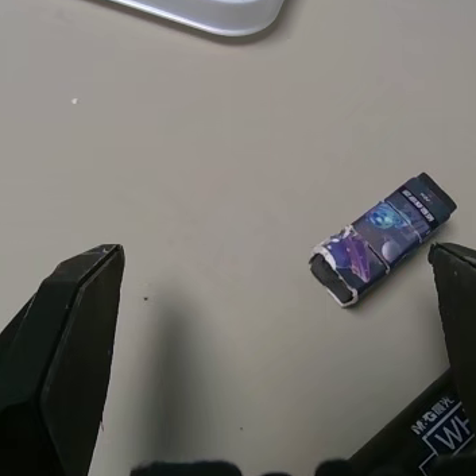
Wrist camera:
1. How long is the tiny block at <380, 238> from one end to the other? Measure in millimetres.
My estimate is 45 mm.
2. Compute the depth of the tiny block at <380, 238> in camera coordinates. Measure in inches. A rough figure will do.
The tiny block at <380, 238> sits about 6 in away.
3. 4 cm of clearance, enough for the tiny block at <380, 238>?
Yes
